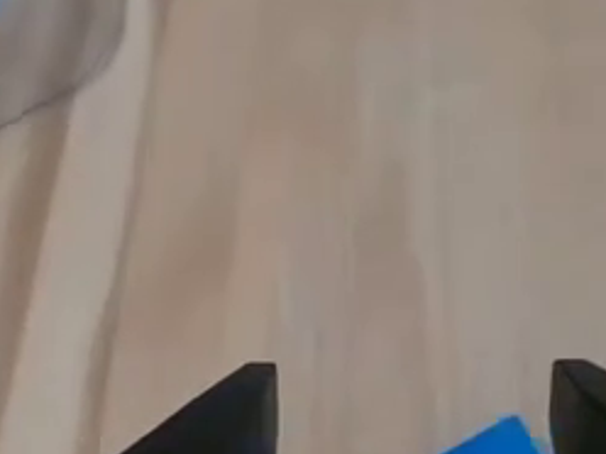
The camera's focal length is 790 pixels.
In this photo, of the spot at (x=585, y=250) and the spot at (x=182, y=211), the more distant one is the spot at (x=182, y=211).
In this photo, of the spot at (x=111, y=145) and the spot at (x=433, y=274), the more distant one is the spot at (x=111, y=145).
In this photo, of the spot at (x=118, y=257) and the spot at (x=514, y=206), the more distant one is the spot at (x=118, y=257).
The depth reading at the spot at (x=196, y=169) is 11.8 inches.
